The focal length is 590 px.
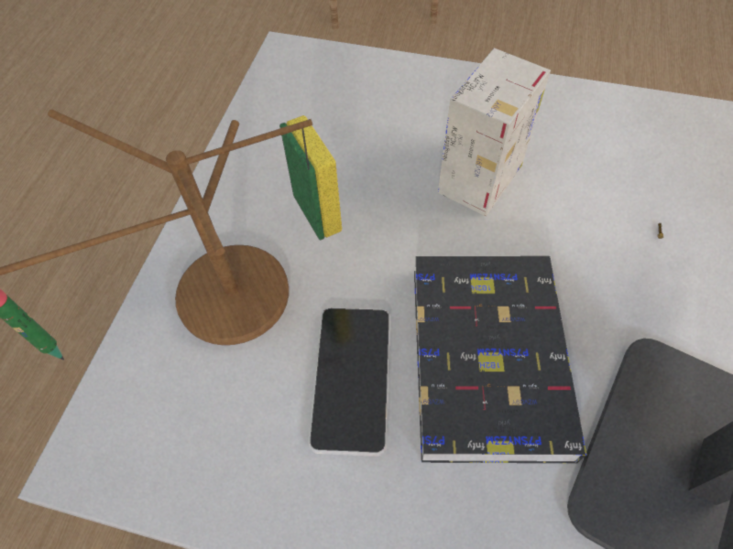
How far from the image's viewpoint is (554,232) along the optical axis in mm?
705

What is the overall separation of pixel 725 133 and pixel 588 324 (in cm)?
36.8

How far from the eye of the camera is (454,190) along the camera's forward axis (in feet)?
2.35

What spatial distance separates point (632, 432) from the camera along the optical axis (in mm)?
568

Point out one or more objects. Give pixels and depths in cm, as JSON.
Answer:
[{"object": "sponge", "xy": [313, 180], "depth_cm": 52.3}, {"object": "book", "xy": [493, 362], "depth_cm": 58.5}, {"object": "phone", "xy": [351, 382], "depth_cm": 60.2}, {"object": "box", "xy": [490, 129], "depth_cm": 61.0}]

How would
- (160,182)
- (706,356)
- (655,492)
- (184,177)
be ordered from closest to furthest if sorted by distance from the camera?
(184,177) → (655,492) → (706,356) → (160,182)

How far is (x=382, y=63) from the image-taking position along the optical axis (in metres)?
0.87

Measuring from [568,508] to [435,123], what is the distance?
50.4cm

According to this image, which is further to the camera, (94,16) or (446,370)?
(94,16)

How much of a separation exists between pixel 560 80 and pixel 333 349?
1.726ft

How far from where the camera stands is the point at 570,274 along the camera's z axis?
675 mm

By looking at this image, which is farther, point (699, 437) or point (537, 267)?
point (537, 267)

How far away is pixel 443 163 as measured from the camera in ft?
2.27

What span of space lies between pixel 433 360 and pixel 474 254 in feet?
0.53

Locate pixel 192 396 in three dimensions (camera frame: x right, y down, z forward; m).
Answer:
(-0.178, 0.125, 0.606)

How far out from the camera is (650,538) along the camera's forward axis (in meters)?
0.52

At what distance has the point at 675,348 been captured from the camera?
0.62 metres

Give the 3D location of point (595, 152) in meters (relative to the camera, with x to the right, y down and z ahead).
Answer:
(0.299, -0.160, 0.772)
